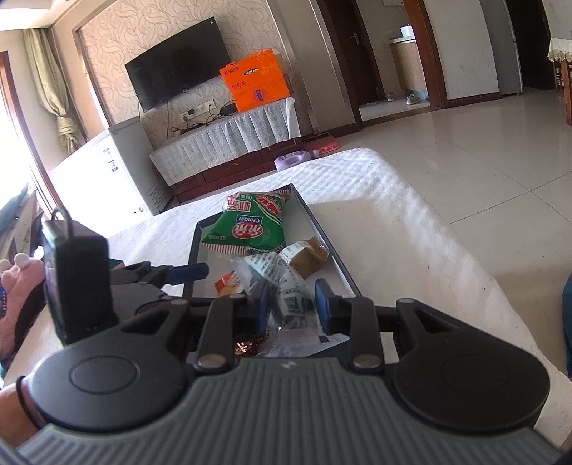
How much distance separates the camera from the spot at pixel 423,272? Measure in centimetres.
Around 23.5 cm.
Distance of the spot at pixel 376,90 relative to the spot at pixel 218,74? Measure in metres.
Around 2.288 m.
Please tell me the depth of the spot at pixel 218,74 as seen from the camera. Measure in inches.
Around 77.0 in.
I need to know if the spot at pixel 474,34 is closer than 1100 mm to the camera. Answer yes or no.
No.
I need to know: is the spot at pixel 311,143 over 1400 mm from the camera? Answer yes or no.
Yes.
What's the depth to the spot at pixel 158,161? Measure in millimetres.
Around 1936 mm.
